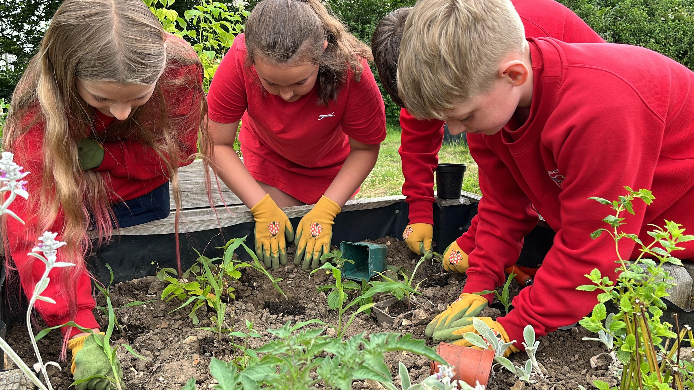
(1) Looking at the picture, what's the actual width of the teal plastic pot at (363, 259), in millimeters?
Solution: ~96 millimeters
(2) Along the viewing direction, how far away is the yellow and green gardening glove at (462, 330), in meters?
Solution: ~1.386 meters
